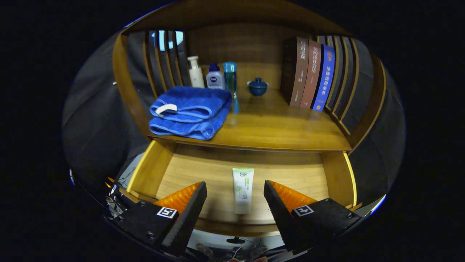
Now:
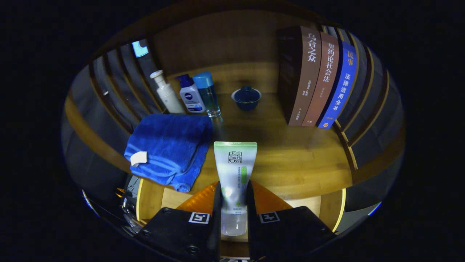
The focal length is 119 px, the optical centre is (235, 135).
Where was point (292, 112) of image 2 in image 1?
[292, 95]
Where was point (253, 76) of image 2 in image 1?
[263, 74]
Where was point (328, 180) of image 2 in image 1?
[328, 140]
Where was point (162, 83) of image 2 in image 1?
[195, 66]
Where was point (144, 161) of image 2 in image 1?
[174, 109]
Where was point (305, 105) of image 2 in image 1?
[301, 89]
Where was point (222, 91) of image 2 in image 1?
[236, 84]
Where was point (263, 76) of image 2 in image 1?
[270, 74]
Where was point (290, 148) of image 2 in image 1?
[292, 117]
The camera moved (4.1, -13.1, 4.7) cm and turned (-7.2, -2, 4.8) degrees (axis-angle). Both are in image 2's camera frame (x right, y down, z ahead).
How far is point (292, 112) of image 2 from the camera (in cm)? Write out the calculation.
Same point in image 1: (292, 95)
Lens distortion: too large to triangulate
Depth by eye: about 22.5 cm
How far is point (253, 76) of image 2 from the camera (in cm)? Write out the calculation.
Same point in image 1: (263, 74)
Lens distortion: too large to triangulate
Depth by eye: about 31.1 cm
